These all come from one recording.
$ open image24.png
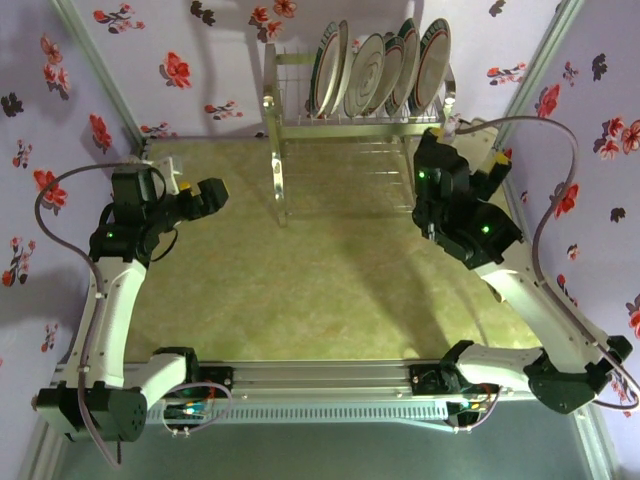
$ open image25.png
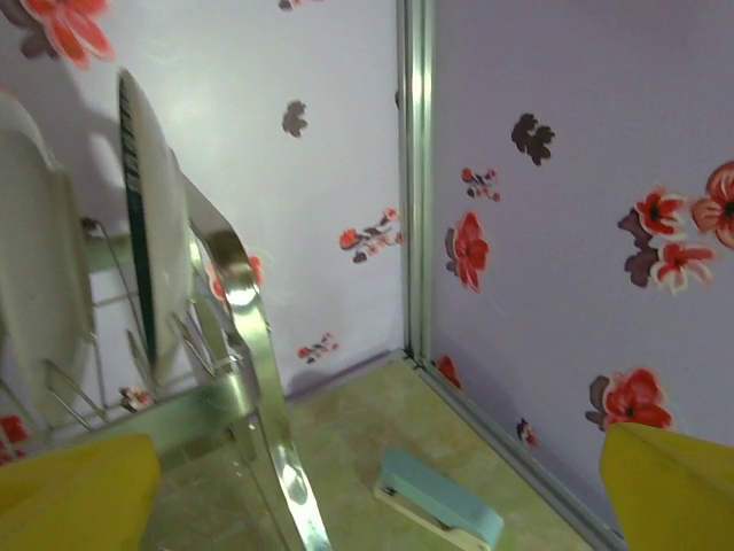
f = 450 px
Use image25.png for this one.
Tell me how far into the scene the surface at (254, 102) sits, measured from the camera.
Roughly 0.510 m
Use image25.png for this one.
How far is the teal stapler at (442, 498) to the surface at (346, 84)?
Roughly 0.499 m
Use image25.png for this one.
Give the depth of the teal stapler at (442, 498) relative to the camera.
Roughly 0.486 m
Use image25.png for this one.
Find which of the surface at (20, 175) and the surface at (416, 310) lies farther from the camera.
The surface at (416, 310)
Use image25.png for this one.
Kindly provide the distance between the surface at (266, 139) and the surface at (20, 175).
Roughly 0.352 m
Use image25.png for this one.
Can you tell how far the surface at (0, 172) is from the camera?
Roughly 0.194 m
